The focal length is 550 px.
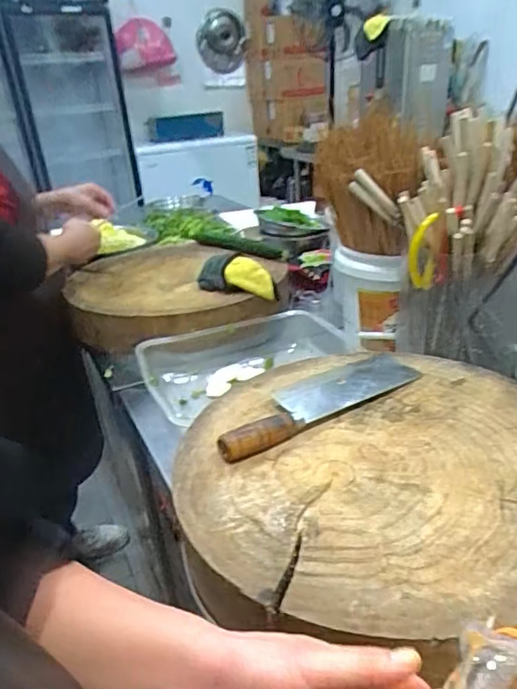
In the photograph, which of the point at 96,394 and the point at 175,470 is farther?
the point at 96,394

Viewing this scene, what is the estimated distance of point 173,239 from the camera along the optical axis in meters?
1.537

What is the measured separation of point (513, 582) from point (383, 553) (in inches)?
4.14

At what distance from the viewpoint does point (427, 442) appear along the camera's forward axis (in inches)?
23.68

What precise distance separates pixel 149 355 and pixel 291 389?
35.2 centimetres

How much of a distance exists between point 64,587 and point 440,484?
370 mm

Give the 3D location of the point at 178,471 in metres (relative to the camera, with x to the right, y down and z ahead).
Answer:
(-0.086, 0.136, 0.580)

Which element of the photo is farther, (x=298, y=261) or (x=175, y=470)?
(x=298, y=261)

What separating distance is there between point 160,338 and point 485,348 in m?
0.548

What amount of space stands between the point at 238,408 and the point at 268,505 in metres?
0.190

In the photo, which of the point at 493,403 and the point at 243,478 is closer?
the point at 243,478

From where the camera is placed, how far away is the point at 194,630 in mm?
301

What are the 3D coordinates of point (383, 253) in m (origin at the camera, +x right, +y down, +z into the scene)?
(0.202, -0.145, 0.885)

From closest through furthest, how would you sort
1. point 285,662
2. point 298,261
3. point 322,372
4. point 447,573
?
point 285,662 → point 447,573 → point 322,372 → point 298,261

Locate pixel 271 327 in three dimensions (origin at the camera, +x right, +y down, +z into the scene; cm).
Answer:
(2.5, -3.1, 105.1)

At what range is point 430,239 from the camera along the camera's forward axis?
2.361 feet

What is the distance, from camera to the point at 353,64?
248.7cm

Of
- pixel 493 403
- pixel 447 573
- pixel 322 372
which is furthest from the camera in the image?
pixel 322 372

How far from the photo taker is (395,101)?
2.355 meters

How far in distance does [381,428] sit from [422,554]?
0.197 meters

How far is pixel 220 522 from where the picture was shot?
1.675 feet

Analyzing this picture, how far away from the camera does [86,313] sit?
3.484 ft

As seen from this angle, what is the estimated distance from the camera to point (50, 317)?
108.6 centimetres
